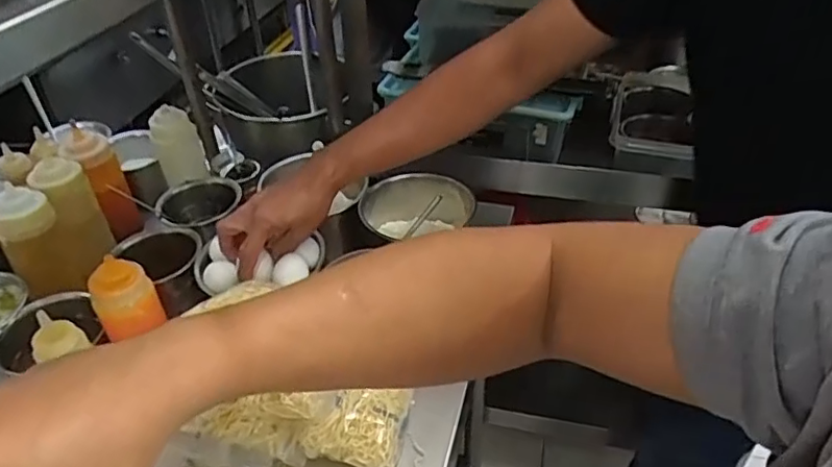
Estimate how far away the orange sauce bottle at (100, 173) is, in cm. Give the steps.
Opposite edges: (69, 123), (140, 229)
Actual span ≈ 18.9 cm
Span in pixels = √((140 − 69)² + (229 − 123)²) = 128 px
Focal length ≈ 610 px
Depth = focal length × actual span / span in pixels = 610 × 18.9 / 128 = 90.1 cm
